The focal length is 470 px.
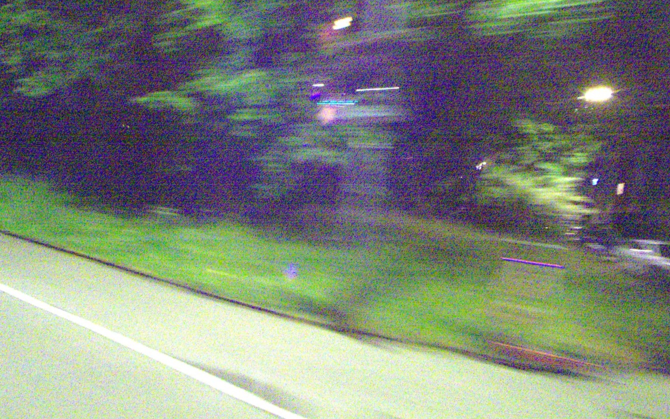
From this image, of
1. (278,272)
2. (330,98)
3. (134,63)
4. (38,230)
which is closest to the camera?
(330,98)

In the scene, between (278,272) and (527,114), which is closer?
(278,272)

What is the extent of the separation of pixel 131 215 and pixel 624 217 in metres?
42.6

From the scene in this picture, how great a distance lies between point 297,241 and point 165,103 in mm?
3687

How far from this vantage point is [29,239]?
7993 mm

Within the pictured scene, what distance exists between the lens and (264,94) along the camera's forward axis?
9049 mm

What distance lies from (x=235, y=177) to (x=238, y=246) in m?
17.0

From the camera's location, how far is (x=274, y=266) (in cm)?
705

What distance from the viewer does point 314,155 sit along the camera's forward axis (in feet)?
28.0

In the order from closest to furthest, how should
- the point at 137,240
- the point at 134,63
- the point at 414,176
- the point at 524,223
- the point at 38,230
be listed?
the point at 137,240
the point at 38,230
the point at 134,63
the point at 524,223
the point at 414,176

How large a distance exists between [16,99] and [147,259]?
7416 millimetres

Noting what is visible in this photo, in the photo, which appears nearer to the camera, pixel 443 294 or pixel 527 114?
pixel 443 294

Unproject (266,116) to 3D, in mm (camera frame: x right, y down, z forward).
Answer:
(-1424, -1854, 9641)

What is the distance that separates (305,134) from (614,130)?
5.66m

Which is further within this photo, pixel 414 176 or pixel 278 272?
pixel 414 176

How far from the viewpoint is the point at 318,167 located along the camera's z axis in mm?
10430

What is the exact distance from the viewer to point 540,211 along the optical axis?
17.4 meters

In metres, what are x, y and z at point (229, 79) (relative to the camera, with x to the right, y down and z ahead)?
(-2.02, -2.39, 8.84)

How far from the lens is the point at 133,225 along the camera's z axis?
9.53 m

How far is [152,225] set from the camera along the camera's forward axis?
948 centimetres

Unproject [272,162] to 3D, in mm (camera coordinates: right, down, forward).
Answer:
(-1229, -881, 9156)

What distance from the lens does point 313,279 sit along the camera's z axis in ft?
22.1

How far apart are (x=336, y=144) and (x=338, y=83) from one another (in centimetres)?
331
